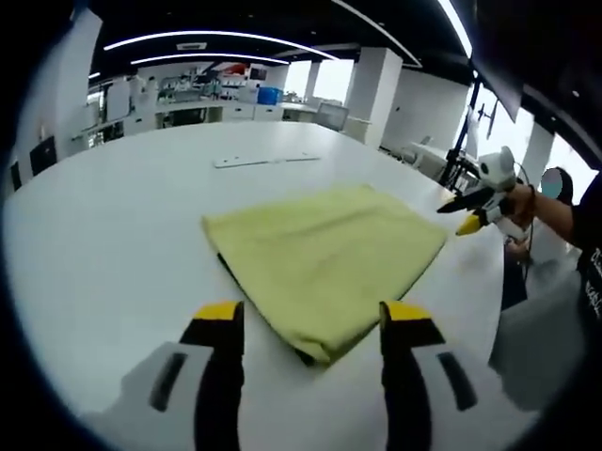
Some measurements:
Which is the more faraway one, the surface at (293, 89) or the surface at (313, 379)?
surface at (293, 89)
What's the distance to the surface at (298, 159) from the camera position? [millimetres] Digits only.
516
Which of these two is further from the camera: the surface at (243, 112), the surface at (293, 370)?
surface at (243, 112)
In this picture, how far from the camera is the surface at (224, 180)? [millimetres] Digits only.
350
Work out how far the surface at (451, 271) is from the camera's viewpoint. [millimetres] Digits only.
255
